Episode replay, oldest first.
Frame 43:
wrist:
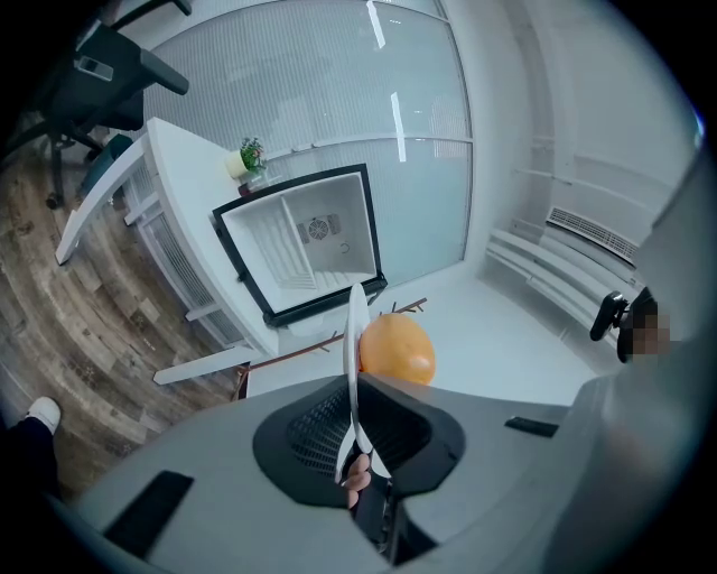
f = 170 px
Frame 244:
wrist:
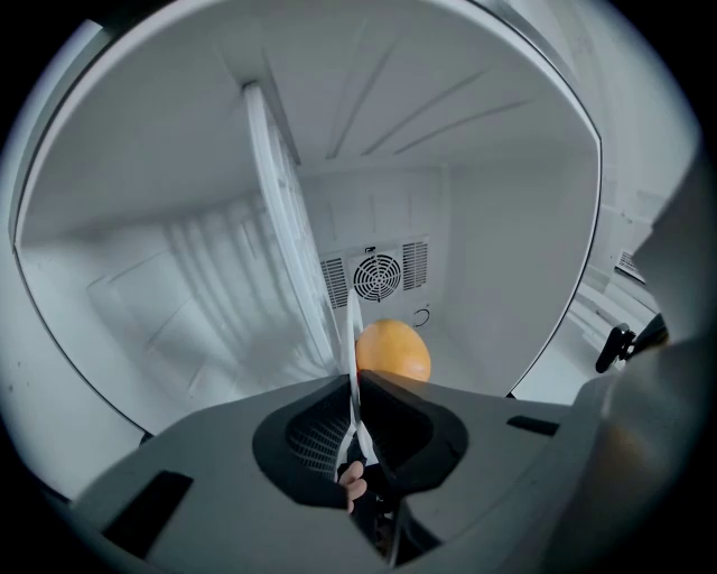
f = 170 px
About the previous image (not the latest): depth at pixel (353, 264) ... 72.1 cm
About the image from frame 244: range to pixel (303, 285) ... 6.9 cm
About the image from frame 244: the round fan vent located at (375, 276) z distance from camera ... 26.1 cm
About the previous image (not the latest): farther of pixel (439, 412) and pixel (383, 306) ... Pixel (383, 306)
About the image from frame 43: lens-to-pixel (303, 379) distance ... 111.0 cm
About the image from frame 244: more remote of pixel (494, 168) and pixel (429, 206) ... Pixel (429, 206)
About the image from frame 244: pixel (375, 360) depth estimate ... 11.3 cm
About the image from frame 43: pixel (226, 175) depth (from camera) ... 51.4 cm
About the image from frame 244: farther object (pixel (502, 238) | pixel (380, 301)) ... Pixel (380, 301)
